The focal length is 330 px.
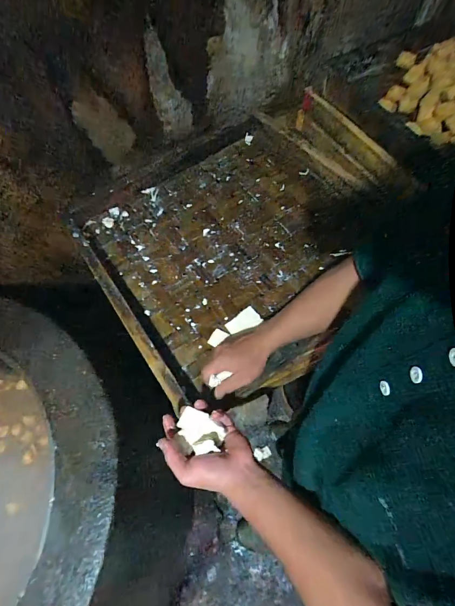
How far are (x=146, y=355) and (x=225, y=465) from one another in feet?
0.868

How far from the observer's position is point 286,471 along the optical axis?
1.409 ft

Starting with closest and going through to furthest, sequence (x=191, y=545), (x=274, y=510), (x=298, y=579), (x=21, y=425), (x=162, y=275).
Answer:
(x=298, y=579) → (x=274, y=510) → (x=162, y=275) → (x=21, y=425) → (x=191, y=545)

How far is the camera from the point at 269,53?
45.65 inches

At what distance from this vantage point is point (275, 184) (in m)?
0.830

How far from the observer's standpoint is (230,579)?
105.3 cm

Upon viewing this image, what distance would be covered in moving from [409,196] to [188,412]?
615 mm

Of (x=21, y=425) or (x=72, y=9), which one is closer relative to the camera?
(x=72, y=9)

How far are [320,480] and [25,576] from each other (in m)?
0.862

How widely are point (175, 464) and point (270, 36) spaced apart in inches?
50.71

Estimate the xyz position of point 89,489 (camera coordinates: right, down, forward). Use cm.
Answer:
(-28.6, 38.8, 68.1)

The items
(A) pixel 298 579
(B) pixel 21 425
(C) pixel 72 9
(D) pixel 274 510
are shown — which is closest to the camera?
(A) pixel 298 579

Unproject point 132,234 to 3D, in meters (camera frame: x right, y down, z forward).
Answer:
(-0.228, -0.164, 0.784)

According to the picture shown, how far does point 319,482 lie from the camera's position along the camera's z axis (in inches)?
16.02

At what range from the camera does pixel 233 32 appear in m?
0.958

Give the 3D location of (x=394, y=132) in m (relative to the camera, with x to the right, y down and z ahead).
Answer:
(0.362, -0.371, 0.712)

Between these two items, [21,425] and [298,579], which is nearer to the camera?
[298,579]

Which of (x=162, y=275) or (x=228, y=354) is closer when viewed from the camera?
(x=228, y=354)

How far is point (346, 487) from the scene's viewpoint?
0.389 m

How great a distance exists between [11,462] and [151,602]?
0.620 meters

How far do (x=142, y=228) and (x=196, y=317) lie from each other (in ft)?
0.914

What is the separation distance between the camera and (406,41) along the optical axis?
0.837 m

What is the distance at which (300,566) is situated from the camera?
34.9 centimetres
